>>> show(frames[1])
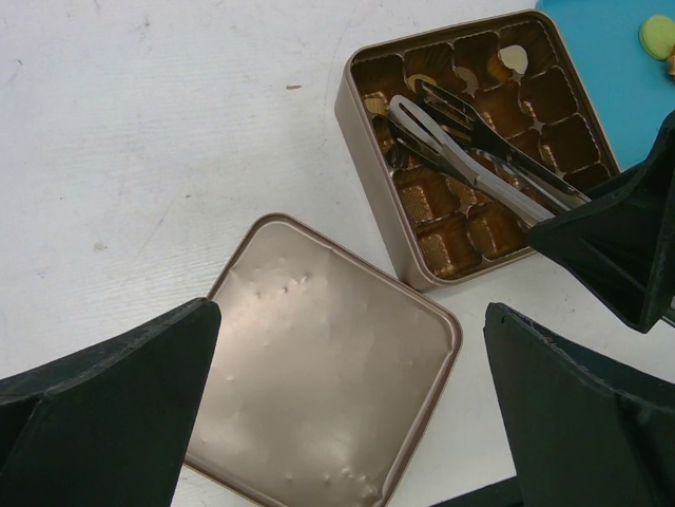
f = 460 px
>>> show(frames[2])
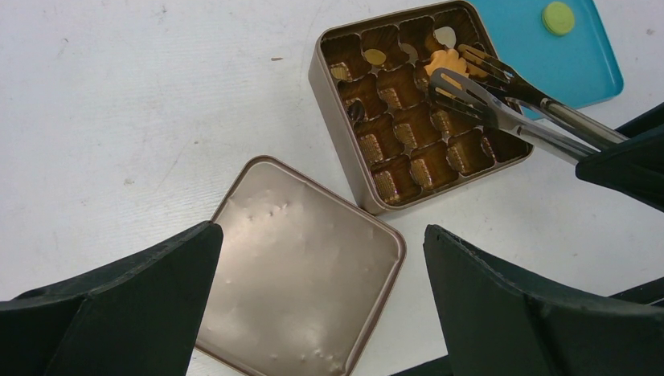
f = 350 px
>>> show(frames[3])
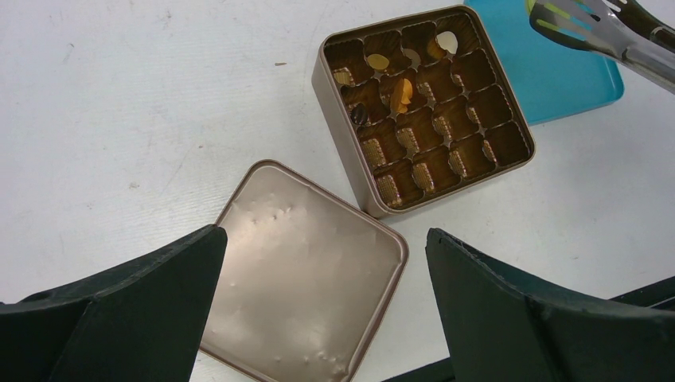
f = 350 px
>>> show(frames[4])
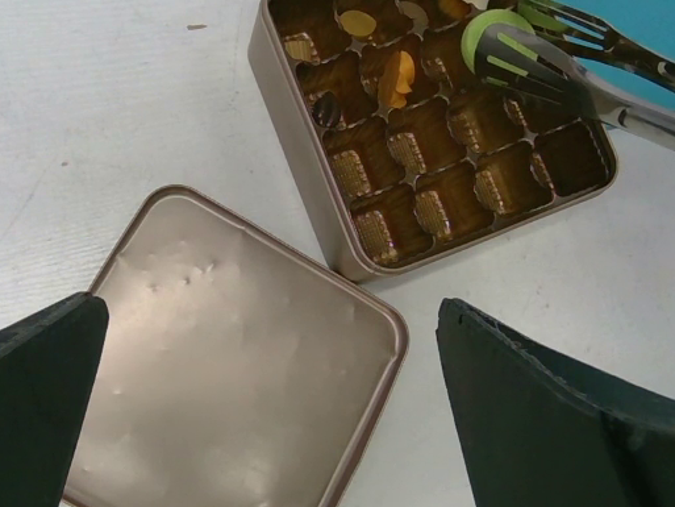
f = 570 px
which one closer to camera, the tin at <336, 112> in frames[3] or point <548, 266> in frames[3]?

The tin at <336, 112> in frames[3] is nearer.

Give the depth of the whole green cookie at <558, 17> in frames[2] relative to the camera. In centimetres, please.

Approximately 44.5 centimetres.

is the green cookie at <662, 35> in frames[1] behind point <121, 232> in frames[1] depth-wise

Yes

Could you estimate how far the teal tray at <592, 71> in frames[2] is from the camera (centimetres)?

About 45.4 centimetres from the camera.

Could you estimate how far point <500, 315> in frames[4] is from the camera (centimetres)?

Close to 39.4 centimetres.

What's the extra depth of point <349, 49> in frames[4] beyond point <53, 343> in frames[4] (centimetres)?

About 24.0 centimetres.

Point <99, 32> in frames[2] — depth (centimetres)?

Roughly 34.1 centimetres from the viewpoint.

